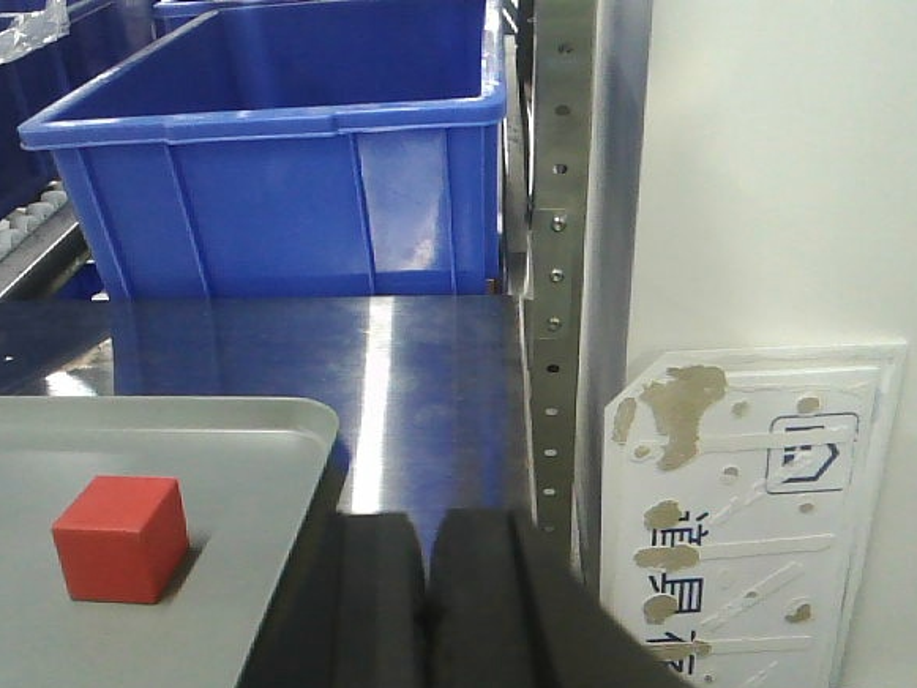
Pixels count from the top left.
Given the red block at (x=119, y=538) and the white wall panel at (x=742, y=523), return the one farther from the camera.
The white wall panel
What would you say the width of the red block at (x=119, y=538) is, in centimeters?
5.4 centimeters
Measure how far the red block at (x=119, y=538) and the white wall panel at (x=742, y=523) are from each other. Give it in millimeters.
783 millimeters
